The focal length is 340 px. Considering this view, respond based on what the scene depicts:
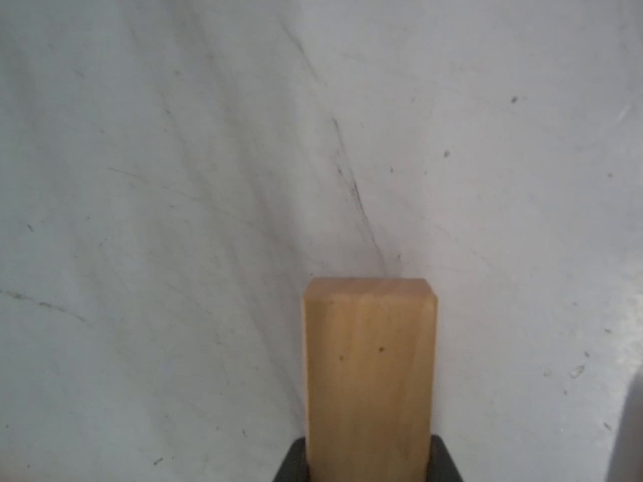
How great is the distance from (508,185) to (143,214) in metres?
0.12

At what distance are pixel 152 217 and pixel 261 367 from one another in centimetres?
6.0

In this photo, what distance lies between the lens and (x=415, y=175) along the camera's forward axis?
93mm

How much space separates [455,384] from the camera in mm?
94

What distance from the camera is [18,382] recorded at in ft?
0.52

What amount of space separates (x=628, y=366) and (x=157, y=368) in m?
0.15

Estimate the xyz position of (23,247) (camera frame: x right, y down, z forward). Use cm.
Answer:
(-11.2, 0.3, 14.8)

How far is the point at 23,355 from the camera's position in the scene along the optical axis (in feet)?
0.51

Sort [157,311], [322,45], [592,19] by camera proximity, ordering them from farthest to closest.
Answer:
[157,311] → [322,45] → [592,19]

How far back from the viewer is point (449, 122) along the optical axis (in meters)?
0.09

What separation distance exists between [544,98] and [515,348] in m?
0.06

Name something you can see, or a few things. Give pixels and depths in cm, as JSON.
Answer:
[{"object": "natural wood block", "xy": [369, 370], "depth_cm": 7.4}]

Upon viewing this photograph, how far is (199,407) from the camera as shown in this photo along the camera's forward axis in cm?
12.8

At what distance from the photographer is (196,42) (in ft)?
0.37

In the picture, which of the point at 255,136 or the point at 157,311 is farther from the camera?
the point at 157,311

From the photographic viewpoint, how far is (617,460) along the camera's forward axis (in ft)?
0.26

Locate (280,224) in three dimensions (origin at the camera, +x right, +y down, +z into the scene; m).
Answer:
(-0.012, -0.004, 0.109)

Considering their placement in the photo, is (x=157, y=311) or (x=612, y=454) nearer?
(x=612, y=454)
